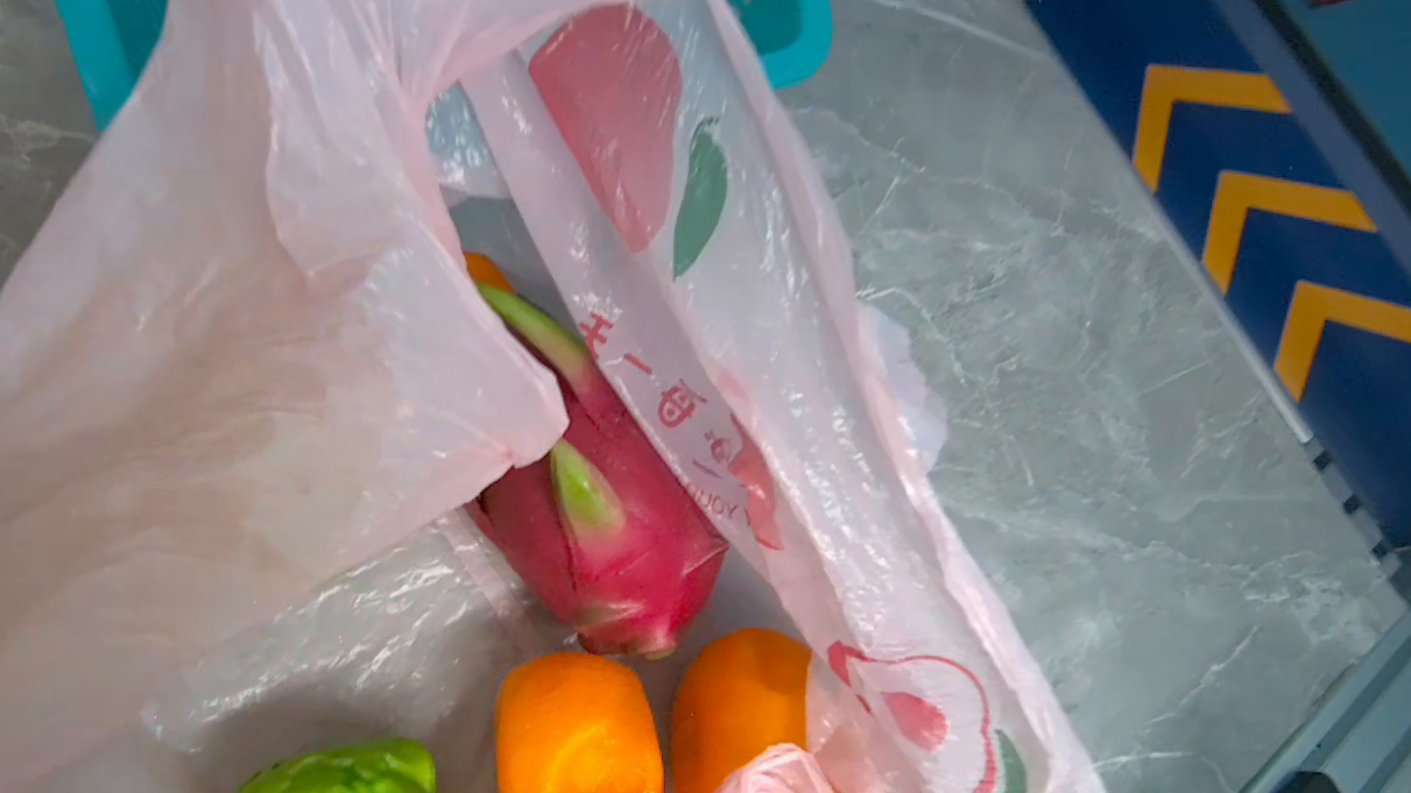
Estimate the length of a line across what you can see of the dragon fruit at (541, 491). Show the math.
Physical size ≈ 6.5 cm
Endpoints: (485, 532), (637, 423)
Size in the image = √((637 - 485)² + (532 - 423)²) = 187 px
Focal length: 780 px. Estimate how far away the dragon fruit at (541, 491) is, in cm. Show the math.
Distance from the camera = focal length × physical size / size in the image = 780 × 6.5 / 187 = 27.1 cm
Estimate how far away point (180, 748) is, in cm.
27.8
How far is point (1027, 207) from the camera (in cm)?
46.4
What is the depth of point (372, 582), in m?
0.31
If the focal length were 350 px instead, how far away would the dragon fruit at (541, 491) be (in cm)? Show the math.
Distance from the camera = focal length × physical size / size in the image = 350 × 6.5 / 187 = 12.2 cm
